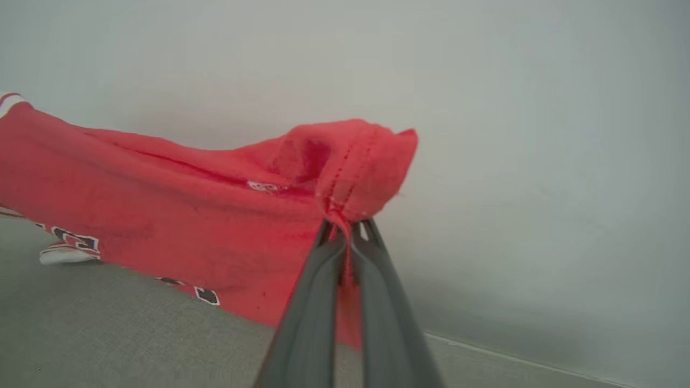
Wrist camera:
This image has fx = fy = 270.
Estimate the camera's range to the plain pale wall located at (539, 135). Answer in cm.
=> roughly 22.4 centimeters
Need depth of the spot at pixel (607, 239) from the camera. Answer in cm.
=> roughly 26.6 centimeters
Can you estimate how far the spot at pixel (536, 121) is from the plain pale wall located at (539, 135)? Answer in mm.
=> roughly 14 millimeters
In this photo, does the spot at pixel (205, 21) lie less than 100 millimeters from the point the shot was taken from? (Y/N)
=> N
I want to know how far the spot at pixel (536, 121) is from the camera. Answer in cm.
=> roughly 21.8 centimeters
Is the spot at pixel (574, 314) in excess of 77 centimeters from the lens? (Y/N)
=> N
